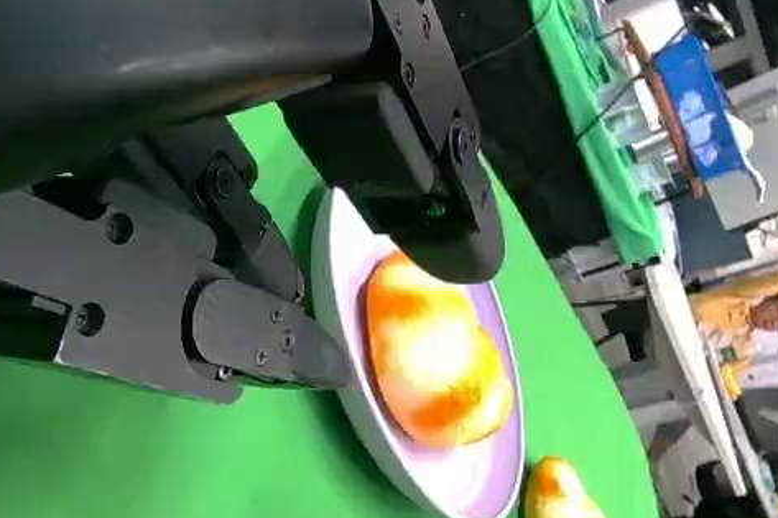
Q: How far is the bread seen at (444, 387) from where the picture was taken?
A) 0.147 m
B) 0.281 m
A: B
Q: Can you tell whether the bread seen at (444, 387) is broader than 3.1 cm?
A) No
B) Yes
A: B
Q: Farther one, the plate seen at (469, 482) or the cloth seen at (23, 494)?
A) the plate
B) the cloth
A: A
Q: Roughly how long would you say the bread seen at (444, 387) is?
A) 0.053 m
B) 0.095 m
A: B
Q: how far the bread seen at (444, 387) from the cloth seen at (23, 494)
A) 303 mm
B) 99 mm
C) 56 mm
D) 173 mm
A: D
